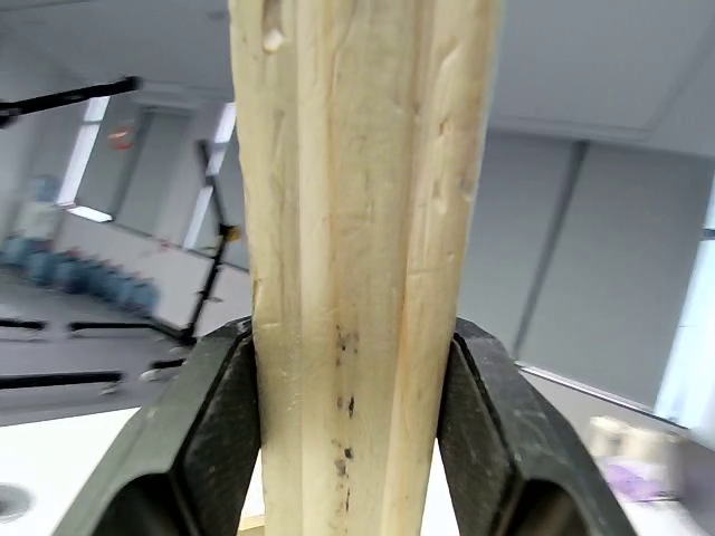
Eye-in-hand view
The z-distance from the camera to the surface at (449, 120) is 6.0 cm.
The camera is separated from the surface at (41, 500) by 32.0 cm.
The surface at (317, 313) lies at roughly 6.8 cm from the camera.
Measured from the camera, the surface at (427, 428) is 7.6 cm away.
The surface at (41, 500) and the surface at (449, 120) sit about 47.4 cm from each other.
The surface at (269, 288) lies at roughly 6.9 cm from the camera.
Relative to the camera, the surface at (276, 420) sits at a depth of 7.7 cm.
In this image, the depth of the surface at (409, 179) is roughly 6.2 cm.
